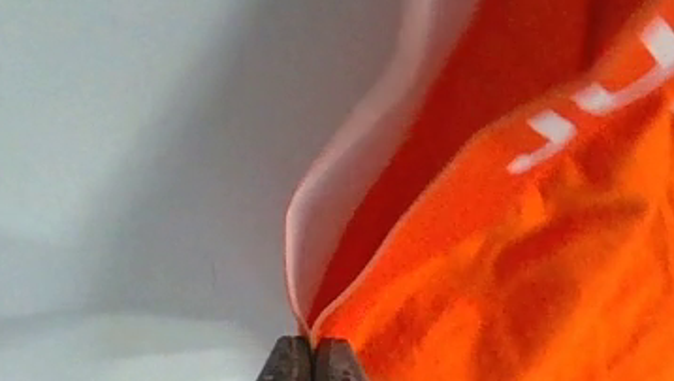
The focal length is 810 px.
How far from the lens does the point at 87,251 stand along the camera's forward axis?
166mm

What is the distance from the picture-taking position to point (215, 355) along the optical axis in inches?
7.24

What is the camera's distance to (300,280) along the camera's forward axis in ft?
0.581

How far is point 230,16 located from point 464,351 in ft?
0.310

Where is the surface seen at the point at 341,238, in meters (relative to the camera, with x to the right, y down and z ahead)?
(0.001, 0.011, 0.176)

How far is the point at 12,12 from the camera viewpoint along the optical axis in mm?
143

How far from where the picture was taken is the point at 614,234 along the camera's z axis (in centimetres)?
18.1

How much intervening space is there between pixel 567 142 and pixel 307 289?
0.063 meters

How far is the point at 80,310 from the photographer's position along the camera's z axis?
0.171m

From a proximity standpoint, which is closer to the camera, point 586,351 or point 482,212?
point 482,212

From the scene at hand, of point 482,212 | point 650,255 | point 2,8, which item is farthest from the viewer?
point 650,255

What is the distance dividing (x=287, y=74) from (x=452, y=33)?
0.111 feet

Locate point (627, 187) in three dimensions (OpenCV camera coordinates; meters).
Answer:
(0.063, 0.000, 0.178)

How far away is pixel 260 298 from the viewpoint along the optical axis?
18.0cm

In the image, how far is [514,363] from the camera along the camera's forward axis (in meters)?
0.192

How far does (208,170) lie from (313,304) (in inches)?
1.50

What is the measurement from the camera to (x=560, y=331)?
18.8cm

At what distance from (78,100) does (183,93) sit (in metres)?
0.020

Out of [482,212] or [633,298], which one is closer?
[482,212]

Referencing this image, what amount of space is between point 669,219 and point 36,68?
143mm

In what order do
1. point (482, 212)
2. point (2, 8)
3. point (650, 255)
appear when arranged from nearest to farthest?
point (2, 8) < point (482, 212) < point (650, 255)

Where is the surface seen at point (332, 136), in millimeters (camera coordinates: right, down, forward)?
(-1, -11, 167)

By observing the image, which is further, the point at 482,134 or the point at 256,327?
the point at 256,327
